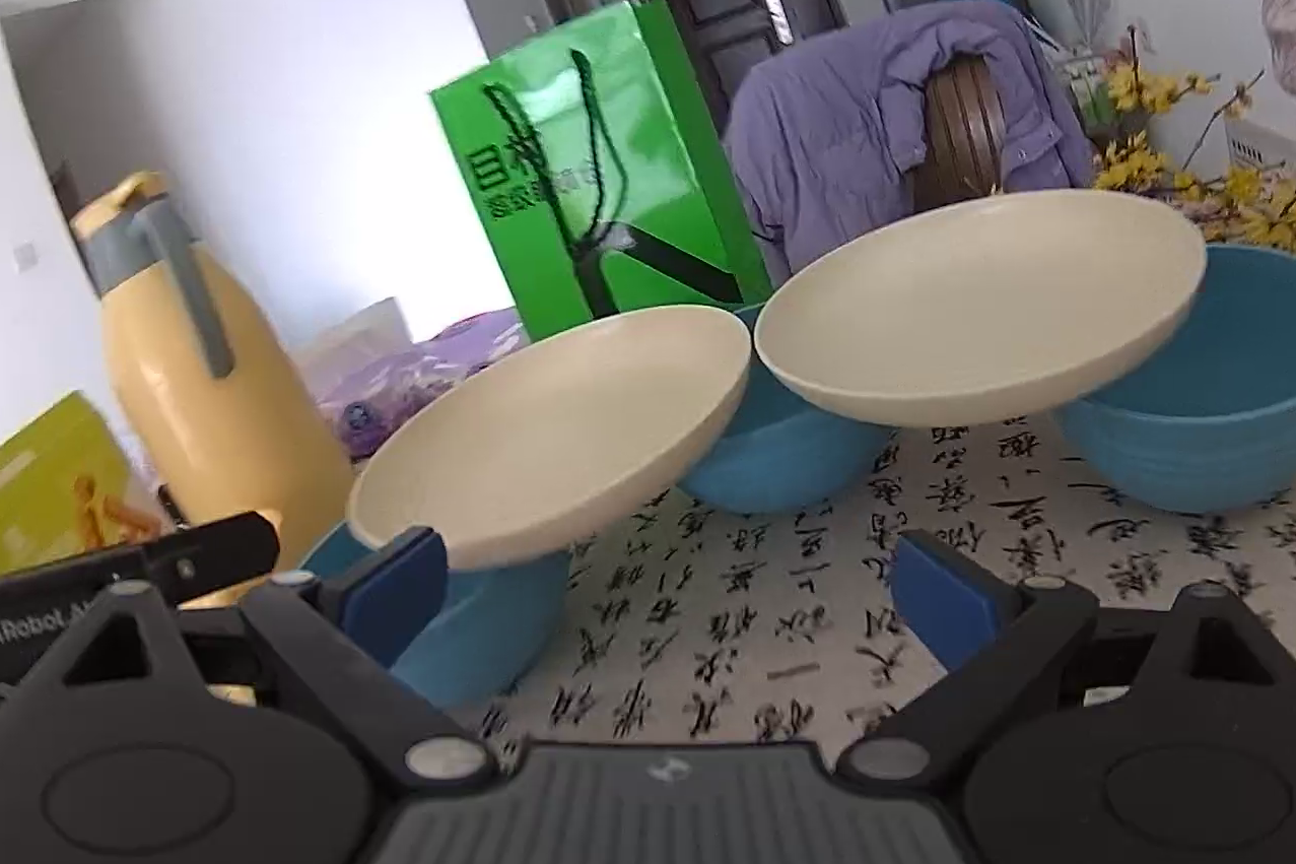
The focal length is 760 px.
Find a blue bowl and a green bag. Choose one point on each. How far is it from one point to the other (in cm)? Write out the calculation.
Blue bowl: at (1219, 421), depth ≈ 19.3 cm
Green bag: at (582, 141), depth ≈ 48.7 cm
Difference in the image plane ≈ 28.6 cm
Depth difference = 48.7 − 19.3 = 29.4 cm
Straight-line distance = √(difference in the image plane² + depth difference²) = √(28.6² + 29.4²) = 41.0 cm
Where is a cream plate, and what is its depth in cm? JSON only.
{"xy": [1005, 307], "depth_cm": 31.4}
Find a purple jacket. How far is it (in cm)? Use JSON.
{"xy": [824, 132], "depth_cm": 106.6}
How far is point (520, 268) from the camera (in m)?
0.540
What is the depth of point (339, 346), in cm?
63.7
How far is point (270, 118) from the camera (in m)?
2.803
